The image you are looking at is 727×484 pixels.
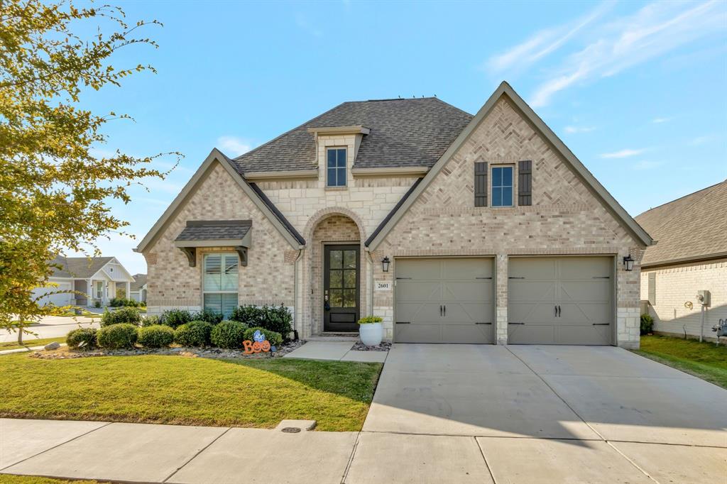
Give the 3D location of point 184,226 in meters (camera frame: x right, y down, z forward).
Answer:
(-5.79, -0.50, 13.55)

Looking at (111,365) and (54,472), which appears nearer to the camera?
(54,472)

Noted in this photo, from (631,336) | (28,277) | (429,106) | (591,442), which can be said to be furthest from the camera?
(429,106)

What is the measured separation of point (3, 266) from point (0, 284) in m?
0.19

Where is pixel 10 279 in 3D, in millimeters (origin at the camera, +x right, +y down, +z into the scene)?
(-3016, 318, 3566)

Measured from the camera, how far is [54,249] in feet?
15.7

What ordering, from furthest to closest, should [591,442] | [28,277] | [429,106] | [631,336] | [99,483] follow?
1. [429,106]
2. [631,336]
3. [591,442]
4. [99,483]
5. [28,277]

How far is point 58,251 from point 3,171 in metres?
1.20

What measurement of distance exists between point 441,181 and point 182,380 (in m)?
8.61

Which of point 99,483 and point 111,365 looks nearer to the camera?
point 99,483

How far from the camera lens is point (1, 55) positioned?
13.4 feet

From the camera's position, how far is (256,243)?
13.2 meters

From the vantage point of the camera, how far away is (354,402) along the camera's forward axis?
701cm

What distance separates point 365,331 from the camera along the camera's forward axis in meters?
12.0

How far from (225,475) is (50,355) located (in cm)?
922

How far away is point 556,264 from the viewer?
12.4 metres

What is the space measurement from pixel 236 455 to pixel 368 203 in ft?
30.9

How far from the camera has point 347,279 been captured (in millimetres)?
14148

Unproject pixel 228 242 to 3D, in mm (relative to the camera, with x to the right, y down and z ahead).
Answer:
(-4037, 11, 12469)

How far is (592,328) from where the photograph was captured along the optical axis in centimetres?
1230

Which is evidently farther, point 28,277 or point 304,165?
point 304,165

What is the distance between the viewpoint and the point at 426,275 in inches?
504

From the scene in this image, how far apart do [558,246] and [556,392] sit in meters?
5.66
